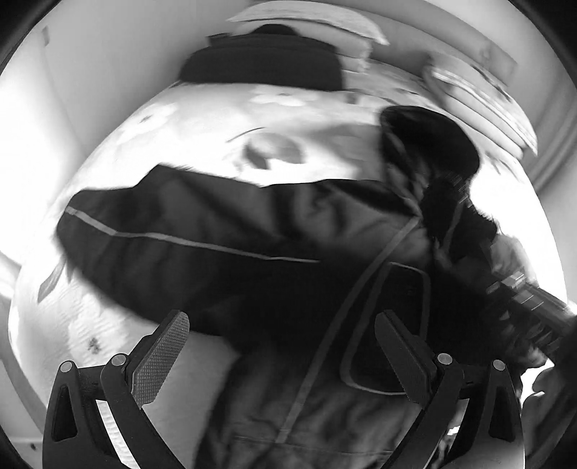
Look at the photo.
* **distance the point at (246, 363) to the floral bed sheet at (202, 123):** 49.4 centimetres.
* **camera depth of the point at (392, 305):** 24.2 centimetres.
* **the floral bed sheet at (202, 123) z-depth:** 44.0 centimetres.
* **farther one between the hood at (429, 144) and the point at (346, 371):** The hood at (429, 144).
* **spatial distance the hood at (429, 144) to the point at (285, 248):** 40.0 centimetres.
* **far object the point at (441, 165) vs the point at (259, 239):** The point at (441, 165).
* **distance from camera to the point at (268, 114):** 46.3 centimetres.
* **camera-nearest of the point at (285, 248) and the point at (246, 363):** The point at (246, 363).
